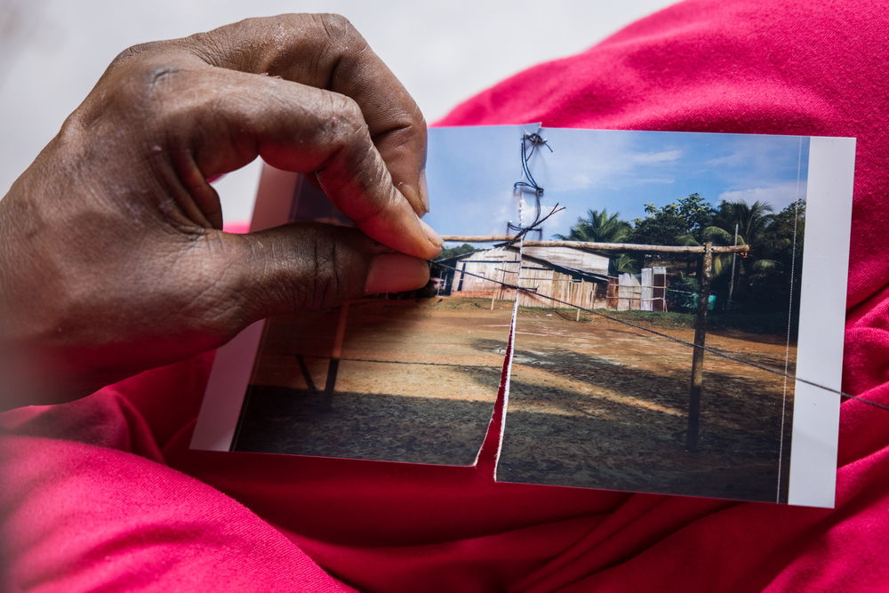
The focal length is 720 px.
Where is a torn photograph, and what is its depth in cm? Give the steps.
Pixel: (592, 316)
Opposite edges: (214, 364), (845, 284)
Size in the image = √((845 - 214)² + (364 - 284)²) = 636 px
Real size ≈ 16.5 cm
Distance from the camera = focal length × real size / size in the image = 720 × 16.5 / 636 = 18.7 cm
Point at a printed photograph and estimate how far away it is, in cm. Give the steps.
Pixel: (658, 314)
Opposite edges: (631, 490), (687, 135)
Size in the image = √((687 - 631)² + (490 - 135)²) = 359 px
Real size ≈ 9.1 cm
Distance from the camera = focal length × real size / size in the image = 720 × 9.1 / 359 = 18.3 cm
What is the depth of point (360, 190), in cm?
17.6
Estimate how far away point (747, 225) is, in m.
0.183
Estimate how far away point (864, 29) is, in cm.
19.7
